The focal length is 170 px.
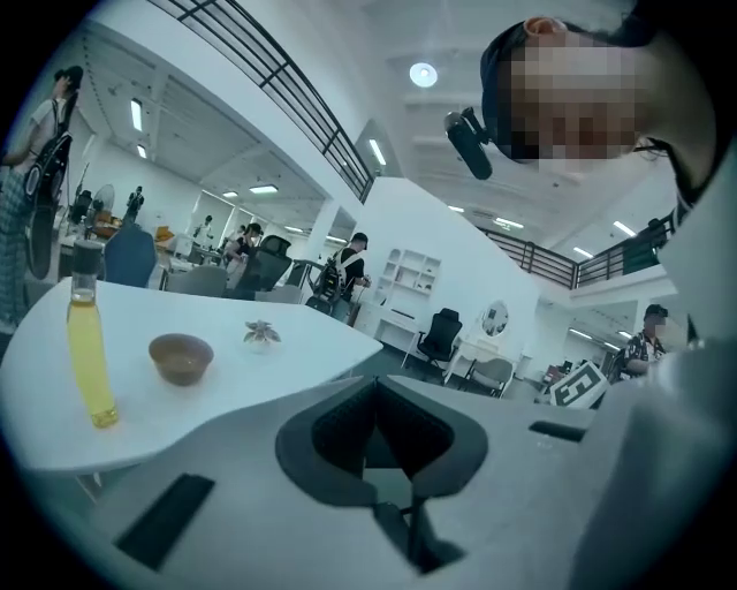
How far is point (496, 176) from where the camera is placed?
13.969ft

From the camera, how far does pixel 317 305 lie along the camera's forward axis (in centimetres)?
174.9

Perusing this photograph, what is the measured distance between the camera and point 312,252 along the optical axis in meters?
2.94

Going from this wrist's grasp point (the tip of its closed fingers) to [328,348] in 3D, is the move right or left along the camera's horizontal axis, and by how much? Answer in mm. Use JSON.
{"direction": "left", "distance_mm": 170}

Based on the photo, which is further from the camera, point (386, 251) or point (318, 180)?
point (386, 251)

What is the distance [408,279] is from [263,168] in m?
3.54

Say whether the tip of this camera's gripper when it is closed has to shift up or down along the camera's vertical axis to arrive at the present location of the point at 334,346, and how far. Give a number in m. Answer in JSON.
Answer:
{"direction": "down", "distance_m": 0.160}

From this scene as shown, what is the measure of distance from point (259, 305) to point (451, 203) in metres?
7.87

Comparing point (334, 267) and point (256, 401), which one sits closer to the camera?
point (256, 401)

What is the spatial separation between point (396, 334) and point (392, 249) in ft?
5.16

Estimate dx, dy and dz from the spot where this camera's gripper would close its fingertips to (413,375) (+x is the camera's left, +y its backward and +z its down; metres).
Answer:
(-0.576, -2.181, 1.133)

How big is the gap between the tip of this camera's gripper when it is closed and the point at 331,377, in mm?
390

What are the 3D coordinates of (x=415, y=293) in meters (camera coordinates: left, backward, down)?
(-0.741, -2.987, 0.029)

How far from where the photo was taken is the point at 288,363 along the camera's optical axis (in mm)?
413

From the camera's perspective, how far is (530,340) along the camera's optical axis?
13.471 ft

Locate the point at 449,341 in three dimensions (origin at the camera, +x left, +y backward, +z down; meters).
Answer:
(-1.209, -2.547, 0.789)

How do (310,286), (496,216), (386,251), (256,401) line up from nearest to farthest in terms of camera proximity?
(256,401) < (310,286) < (386,251) < (496,216)

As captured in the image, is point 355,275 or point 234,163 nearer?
point 355,275

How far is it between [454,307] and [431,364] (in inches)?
43.47

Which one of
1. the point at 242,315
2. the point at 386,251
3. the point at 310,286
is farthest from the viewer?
the point at 386,251

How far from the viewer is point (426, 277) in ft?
9.63

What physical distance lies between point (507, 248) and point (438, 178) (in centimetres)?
362.7

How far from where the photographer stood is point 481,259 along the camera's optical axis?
2.71 meters

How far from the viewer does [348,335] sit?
841mm

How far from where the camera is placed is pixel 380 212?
11.322 feet

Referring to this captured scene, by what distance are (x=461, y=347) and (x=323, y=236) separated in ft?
9.61

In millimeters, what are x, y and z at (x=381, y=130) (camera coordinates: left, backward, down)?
(-225, -3450, -4066)
